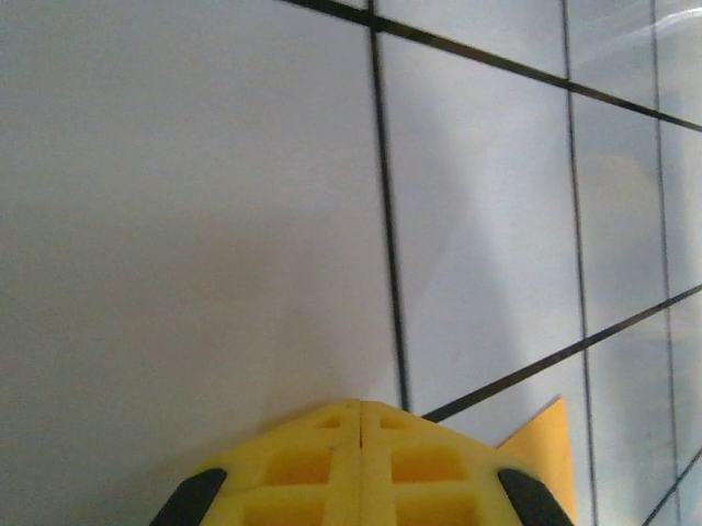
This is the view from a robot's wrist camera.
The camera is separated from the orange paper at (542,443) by 15 centimetres.
